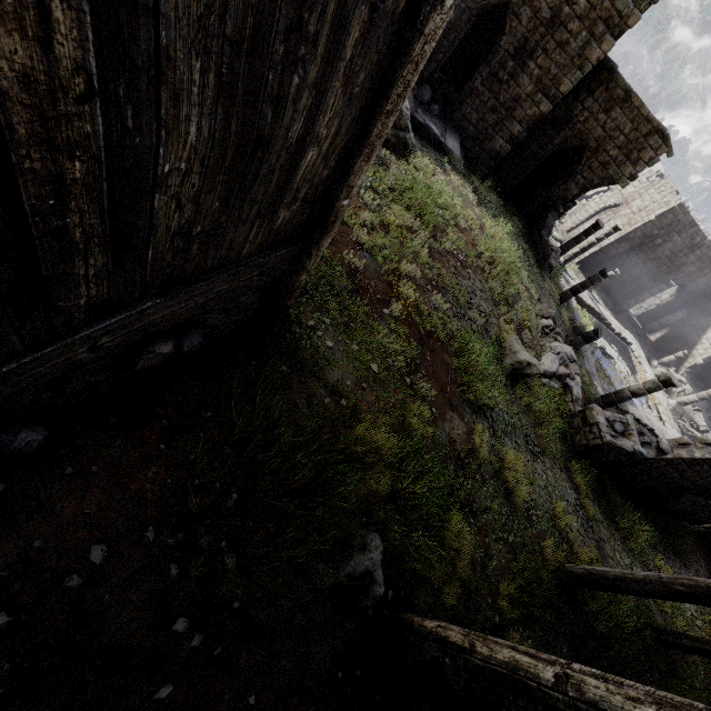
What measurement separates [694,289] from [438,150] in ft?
90.2

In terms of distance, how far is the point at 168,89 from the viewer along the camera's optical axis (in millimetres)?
1208

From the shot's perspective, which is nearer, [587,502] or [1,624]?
[1,624]

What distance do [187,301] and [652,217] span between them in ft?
105

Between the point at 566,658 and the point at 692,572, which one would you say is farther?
the point at 692,572

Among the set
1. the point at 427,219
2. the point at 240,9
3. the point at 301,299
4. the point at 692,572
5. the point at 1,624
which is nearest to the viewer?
the point at 240,9

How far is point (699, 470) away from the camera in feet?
38.8

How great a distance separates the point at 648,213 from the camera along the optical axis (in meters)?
24.8

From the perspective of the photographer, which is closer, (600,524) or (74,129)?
(74,129)

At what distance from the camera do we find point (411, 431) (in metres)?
5.58

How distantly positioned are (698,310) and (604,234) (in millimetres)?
13571

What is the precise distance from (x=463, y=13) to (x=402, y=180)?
9.43 metres

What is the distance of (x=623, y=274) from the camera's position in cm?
2844

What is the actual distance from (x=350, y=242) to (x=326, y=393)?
3443mm

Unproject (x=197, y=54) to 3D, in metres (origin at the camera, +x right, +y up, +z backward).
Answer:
(-0.53, 1.01, -1.20)

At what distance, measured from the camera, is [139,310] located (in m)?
2.09

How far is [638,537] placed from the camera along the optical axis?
1180 centimetres

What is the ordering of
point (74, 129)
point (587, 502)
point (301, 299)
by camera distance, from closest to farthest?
point (74, 129)
point (301, 299)
point (587, 502)

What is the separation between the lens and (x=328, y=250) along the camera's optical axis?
595cm

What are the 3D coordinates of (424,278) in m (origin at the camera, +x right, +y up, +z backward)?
(1.52, 1.69, -7.79)

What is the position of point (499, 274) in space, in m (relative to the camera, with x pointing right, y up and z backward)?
(4.29, 2.40, -10.60)

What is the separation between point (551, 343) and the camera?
1371cm

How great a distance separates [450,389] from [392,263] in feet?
8.83
